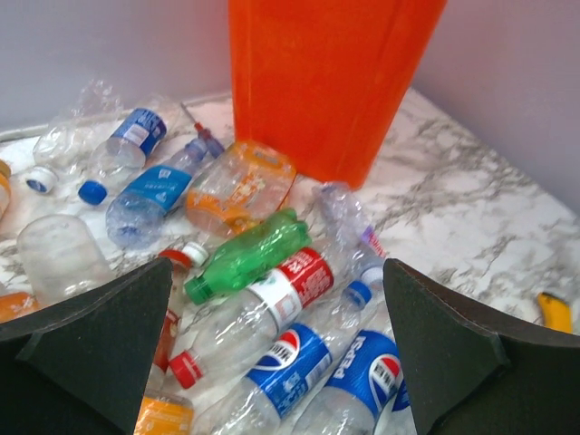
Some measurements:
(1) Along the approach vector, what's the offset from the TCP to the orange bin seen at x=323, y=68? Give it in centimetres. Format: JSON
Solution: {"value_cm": 34.2}
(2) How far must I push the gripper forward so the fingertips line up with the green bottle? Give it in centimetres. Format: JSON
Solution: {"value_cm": 16.3}
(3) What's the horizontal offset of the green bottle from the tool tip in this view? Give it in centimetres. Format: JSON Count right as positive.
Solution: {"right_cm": -2.8}
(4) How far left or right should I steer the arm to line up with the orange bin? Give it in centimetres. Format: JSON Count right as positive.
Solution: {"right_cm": 4.4}
